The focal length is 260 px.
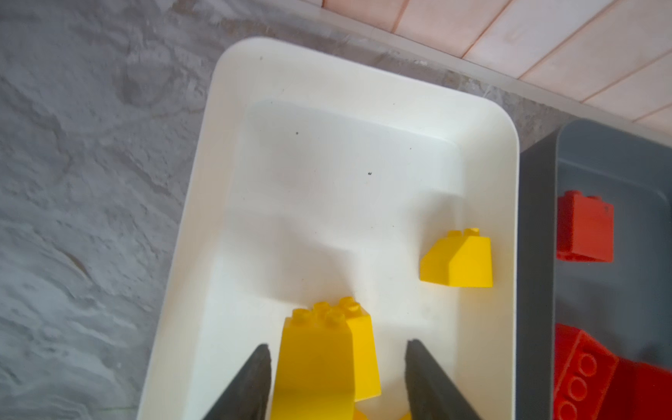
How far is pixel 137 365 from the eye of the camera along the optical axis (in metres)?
0.146

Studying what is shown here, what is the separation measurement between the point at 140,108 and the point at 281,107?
8.8cm

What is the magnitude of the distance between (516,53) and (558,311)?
0.684 ft

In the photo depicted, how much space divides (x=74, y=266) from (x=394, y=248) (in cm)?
19.3

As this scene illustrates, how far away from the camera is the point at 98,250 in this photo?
0.494 feet

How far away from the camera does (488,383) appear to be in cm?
15.5

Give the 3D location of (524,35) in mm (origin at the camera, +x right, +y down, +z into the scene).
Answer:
(159, -138, 216)

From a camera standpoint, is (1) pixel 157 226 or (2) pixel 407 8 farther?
(2) pixel 407 8

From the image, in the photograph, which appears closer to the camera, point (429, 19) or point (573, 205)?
point (573, 205)

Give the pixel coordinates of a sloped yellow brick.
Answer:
(319, 361)

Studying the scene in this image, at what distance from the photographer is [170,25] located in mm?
177

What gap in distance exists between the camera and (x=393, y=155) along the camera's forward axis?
0.190 m

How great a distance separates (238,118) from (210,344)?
13.0cm

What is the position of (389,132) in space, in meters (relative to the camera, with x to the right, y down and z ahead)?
(0.039, -0.054, 0.191)

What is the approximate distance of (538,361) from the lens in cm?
15.7

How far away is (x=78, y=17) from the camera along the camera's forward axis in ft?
0.547

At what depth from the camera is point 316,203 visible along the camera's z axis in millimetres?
175

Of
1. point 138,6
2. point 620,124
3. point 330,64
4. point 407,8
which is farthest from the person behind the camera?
point 620,124
